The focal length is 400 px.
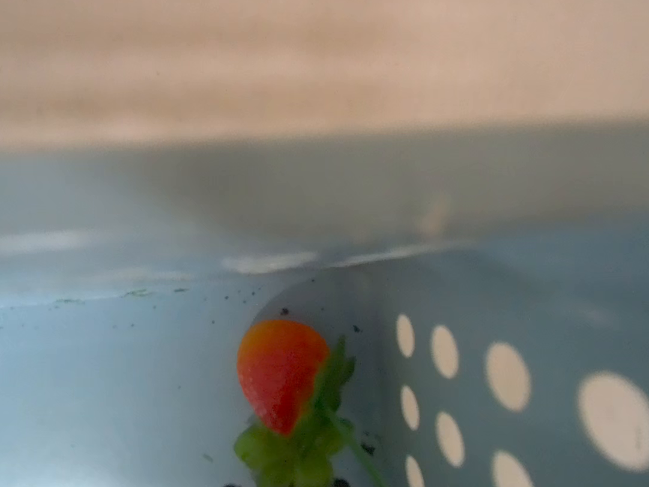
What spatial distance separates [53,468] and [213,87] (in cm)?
10.1

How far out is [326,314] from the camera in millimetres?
111

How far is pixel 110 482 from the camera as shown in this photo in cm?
9.2

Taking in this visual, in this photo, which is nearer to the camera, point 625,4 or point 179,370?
point 179,370

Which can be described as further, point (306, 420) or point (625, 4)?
point (625, 4)

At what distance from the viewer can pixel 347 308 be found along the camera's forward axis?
11.2 cm

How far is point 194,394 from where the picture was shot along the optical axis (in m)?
0.099

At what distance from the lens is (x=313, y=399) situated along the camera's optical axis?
103 mm

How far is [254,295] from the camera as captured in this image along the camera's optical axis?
0.346ft

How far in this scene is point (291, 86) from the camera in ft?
0.373

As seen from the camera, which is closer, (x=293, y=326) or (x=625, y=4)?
(x=293, y=326)

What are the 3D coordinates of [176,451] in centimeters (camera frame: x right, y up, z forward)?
(-3.9, -5.1, 9.6)

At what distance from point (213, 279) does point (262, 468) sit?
47 millimetres

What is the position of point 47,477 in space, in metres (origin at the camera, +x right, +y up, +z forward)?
(-0.070, -0.055, 0.089)

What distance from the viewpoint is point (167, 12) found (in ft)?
0.351

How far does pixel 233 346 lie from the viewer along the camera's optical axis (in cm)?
10.3

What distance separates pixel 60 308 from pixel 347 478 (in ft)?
0.288

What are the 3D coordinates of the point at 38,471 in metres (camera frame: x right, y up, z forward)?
(-0.072, -0.054, 0.088)

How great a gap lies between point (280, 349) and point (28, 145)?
0.266 ft

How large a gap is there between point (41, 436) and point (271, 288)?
0.068m
